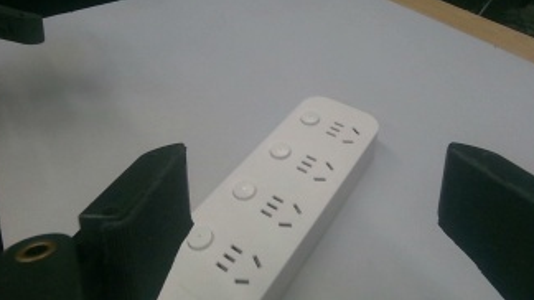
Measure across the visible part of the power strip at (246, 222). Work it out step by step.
Real span ≈ 7.3 cm
Endpoints: (208, 197), (304, 261)
Span in pixels = sqrt((304 - 208)^2 + (261 - 197)^2) = 115 px
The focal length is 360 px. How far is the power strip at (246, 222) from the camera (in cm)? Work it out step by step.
Distance from the camera = focal length * real span / span in pixels = 360 * 7.3 / 115 = 22.9 cm
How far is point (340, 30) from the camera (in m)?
0.455
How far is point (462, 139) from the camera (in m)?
0.315
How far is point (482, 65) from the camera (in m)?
0.396
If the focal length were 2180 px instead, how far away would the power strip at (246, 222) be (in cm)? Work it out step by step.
Distance from the camera = focal length * real span / span in pixels = 2180 * 7.3 / 115 = 138.4 cm
